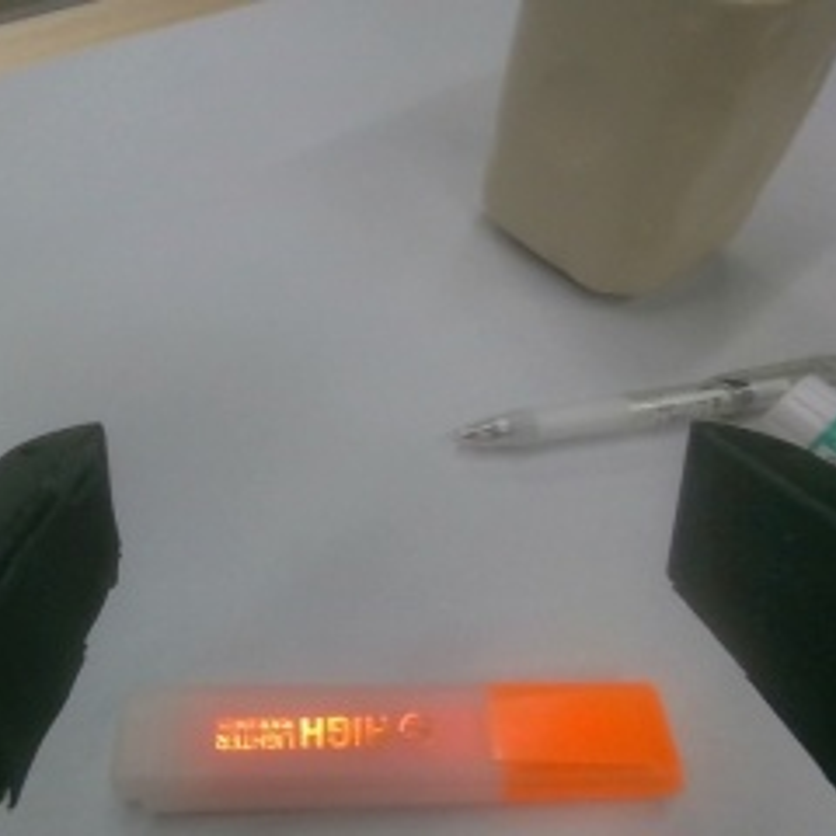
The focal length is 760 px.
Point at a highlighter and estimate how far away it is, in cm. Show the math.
Location: (402, 743)
Edge pixels: (119, 752), (676, 740)
Size in pixels = √((676 - 119)² + (752 - 740)²) = 557 px
Real size ≈ 12.2 cm
Depth = focal length × real size / size in pixels = 760 × 12.2 / 557 = 16.6 cm
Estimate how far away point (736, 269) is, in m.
0.29
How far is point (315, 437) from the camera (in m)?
0.23
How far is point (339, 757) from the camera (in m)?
0.16
